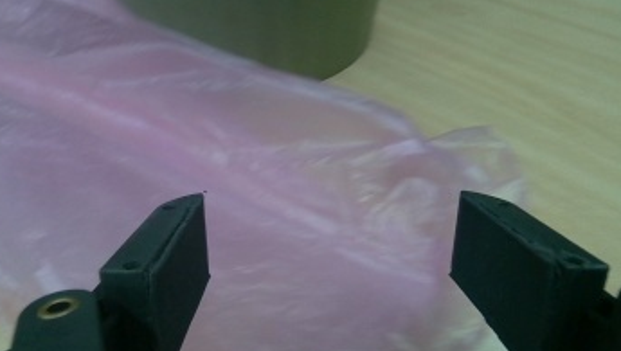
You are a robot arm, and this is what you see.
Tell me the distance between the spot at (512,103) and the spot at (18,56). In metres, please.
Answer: 0.309 m
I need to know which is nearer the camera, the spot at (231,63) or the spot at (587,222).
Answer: the spot at (587,222)
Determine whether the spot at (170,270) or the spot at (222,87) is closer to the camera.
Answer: the spot at (170,270)
